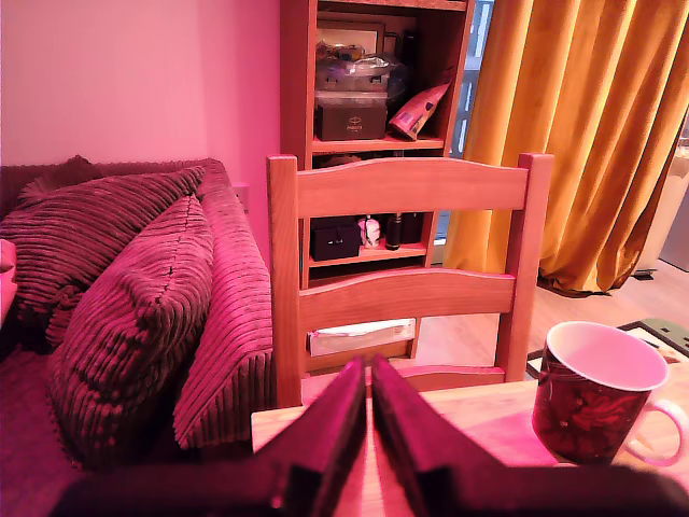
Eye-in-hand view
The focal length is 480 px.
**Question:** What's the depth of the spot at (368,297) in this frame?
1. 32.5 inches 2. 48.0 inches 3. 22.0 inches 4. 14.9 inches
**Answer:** 3

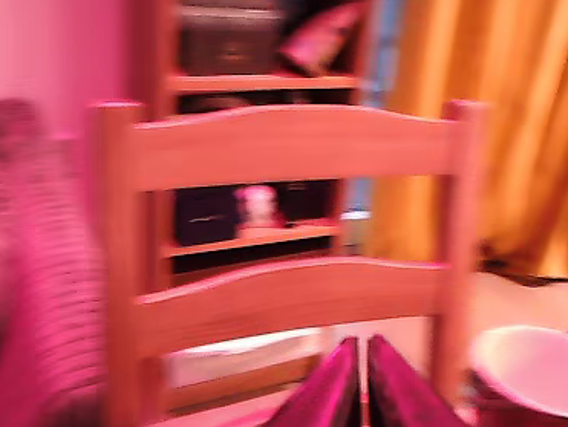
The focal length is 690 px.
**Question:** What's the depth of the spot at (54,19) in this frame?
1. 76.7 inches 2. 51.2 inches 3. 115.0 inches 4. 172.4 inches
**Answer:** 2

